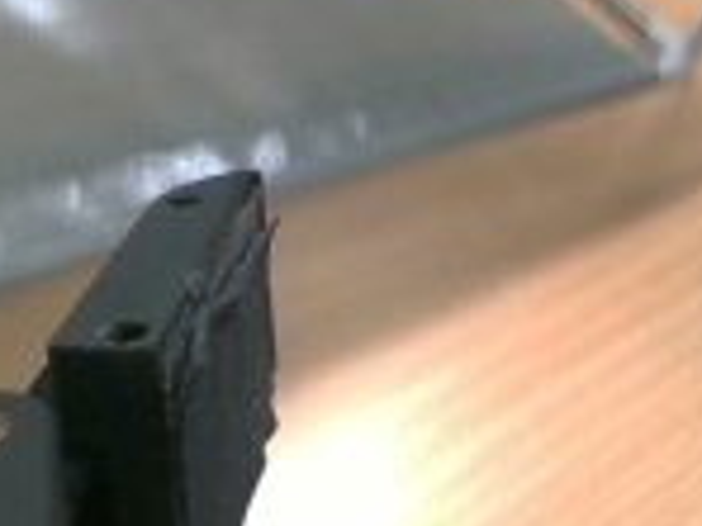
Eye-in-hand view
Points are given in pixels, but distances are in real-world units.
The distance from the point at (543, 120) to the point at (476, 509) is 183 millimeters.
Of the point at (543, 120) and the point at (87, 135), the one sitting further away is the point at (543, 120).
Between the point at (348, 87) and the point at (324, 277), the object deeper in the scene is the point at (348, 87).
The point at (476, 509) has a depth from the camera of 263 millimeters.
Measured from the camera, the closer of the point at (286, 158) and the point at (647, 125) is the point at (286, 158).
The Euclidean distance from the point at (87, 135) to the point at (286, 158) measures 60 millimeters.
